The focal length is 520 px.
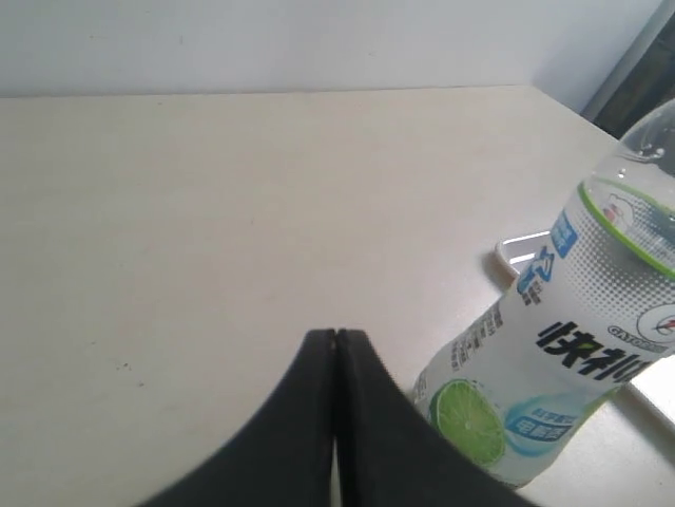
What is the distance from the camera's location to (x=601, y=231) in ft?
0.594

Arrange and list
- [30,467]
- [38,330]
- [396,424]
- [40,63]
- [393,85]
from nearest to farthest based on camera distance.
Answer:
[396,424]
[30,467]
[38,330]
[40,63]
[393,85]

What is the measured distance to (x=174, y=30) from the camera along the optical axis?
40.3cm

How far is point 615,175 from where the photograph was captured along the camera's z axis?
0.192 metres

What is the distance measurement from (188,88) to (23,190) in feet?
0.634

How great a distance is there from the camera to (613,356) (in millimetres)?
192

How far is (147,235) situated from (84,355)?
0.291 ft

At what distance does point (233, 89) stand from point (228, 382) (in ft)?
1.053

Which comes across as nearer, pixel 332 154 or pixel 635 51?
pixel 332 154

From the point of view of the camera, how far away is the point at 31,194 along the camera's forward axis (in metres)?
0.293

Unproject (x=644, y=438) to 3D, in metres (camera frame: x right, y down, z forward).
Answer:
(0.192, 0.129, 0.325)

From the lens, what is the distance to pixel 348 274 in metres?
0.343

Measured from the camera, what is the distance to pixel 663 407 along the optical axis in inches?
13.98

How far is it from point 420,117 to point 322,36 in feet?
0.576

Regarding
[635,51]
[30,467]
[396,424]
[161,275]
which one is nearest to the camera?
[396,424]

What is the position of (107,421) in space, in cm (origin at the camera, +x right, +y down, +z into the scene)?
(-9.2, 7.7, 21.0)

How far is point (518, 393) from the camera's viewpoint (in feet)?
0.707

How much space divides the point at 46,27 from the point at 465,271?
0.335m

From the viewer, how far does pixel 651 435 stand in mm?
331

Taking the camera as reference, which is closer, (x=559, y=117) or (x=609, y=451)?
(x=609, y=451)

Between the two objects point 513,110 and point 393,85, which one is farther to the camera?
point 513,110

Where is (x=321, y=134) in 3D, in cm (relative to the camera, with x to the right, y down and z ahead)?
(-1.4, -9.1, 49.4)

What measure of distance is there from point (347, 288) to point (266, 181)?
11.5 centimetres
